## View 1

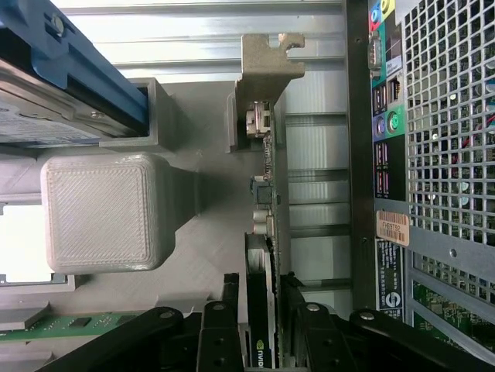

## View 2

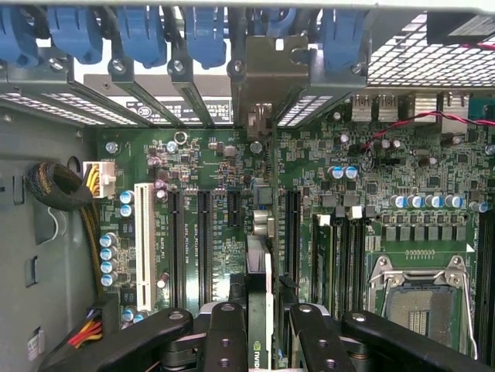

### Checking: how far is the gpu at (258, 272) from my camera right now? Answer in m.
0.126 meters

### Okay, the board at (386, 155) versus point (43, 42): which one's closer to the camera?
point (43, 42)

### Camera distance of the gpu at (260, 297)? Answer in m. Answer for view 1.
0.134 meters

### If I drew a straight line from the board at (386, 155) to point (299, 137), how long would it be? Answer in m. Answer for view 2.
0.063 meters

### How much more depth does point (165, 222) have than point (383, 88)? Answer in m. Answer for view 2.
0.036 meters

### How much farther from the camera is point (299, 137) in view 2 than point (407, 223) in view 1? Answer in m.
0.049 meters

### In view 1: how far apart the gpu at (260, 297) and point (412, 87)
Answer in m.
0.131 meters

